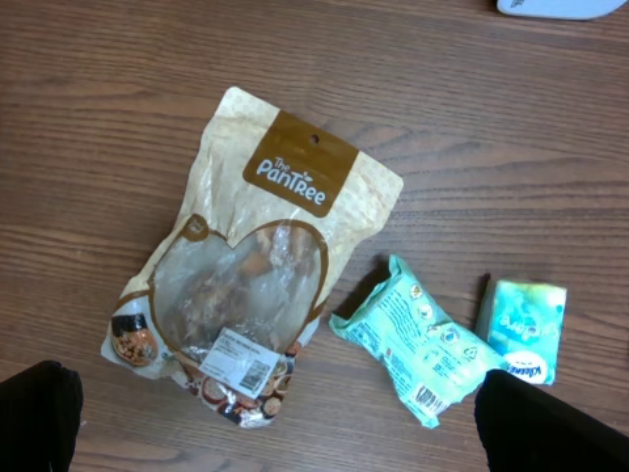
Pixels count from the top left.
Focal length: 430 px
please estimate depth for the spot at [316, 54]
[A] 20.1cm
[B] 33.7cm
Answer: B
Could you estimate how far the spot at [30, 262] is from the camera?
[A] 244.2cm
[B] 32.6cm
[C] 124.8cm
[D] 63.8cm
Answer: B
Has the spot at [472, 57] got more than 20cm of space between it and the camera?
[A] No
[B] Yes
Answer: B
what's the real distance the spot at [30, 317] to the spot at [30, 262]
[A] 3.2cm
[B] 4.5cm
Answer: B
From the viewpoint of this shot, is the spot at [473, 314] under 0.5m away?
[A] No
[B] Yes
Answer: B
